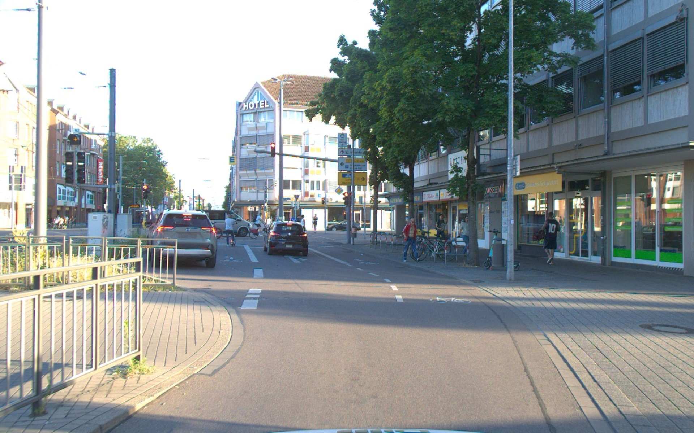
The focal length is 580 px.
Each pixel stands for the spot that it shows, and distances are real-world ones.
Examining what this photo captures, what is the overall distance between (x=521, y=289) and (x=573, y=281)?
241 cm

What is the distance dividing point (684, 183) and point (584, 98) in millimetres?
6011

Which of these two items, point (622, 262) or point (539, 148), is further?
point (539, 148)

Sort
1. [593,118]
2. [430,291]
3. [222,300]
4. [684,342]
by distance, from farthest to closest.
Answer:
[593,118] → [430,291] → [222,300] → [684,342]

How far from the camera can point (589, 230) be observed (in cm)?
2033

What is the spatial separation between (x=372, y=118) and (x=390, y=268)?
6.64m

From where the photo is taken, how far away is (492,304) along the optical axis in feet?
34.2

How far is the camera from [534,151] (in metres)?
24.1

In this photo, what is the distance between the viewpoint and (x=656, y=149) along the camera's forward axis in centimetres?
1461

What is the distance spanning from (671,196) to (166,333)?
1826 cm

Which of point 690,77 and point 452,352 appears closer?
point 452,352

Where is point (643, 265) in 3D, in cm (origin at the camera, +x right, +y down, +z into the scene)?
(888, 154, 1784)

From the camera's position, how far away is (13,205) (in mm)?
71198

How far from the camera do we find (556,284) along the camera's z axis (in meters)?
14.0

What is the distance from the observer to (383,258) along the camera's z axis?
2428 centimetres

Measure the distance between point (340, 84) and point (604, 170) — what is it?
1196 cm

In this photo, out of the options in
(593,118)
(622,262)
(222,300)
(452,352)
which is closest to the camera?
(452,352)

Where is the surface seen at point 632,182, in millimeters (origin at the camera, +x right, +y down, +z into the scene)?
(8723, -903, 18173)

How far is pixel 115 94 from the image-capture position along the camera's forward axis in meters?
21.0

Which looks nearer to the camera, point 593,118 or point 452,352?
point 452,352

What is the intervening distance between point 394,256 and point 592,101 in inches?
376

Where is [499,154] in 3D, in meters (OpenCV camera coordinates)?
(6.87, -2.62, 27.31)

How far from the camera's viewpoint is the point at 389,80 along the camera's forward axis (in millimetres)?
17342
